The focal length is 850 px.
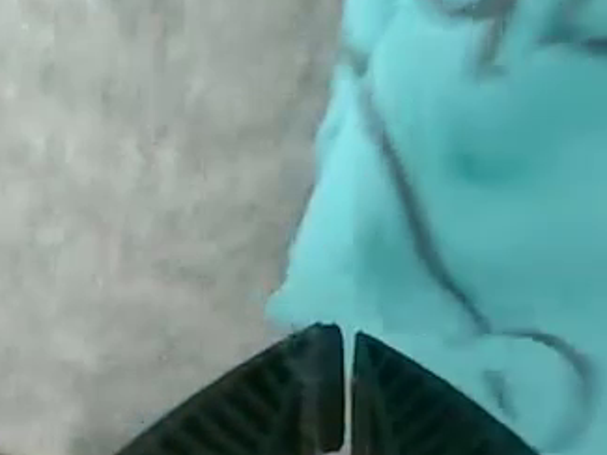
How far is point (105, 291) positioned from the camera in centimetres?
19.2

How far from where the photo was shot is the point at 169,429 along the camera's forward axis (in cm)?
10.6

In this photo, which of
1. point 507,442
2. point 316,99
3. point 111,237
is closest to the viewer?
point 507,442

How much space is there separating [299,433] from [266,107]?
5.8cm

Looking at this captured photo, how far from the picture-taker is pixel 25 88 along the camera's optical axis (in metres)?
0.160

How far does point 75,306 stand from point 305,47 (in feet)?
0.307

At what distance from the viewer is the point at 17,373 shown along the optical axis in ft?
0.729

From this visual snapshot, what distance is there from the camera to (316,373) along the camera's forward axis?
12.0cm

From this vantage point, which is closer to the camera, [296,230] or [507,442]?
[507,442]

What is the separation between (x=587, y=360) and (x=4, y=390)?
157 mm

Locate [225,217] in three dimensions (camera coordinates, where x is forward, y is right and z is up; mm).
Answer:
(168, -15, 2)

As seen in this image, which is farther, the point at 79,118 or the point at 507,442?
the point at 79,118

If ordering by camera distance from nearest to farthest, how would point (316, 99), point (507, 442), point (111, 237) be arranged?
point (507, 442), point (316, 99), point (111, 237)

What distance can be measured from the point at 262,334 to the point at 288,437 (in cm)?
7.5

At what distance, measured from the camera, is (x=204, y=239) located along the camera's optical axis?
173 mm

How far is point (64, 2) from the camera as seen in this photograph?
14.5cm

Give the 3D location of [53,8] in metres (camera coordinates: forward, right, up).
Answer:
(0.147, -0.042, 0.037)

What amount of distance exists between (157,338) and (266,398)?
0.088m

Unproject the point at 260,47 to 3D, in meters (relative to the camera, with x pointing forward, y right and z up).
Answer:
(0.140, -0.007, 0.030)

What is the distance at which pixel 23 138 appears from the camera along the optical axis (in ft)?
0.555

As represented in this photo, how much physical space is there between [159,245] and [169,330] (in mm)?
27

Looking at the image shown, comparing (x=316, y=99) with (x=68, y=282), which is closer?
(x=316, y=99)

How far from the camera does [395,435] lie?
0.355ft
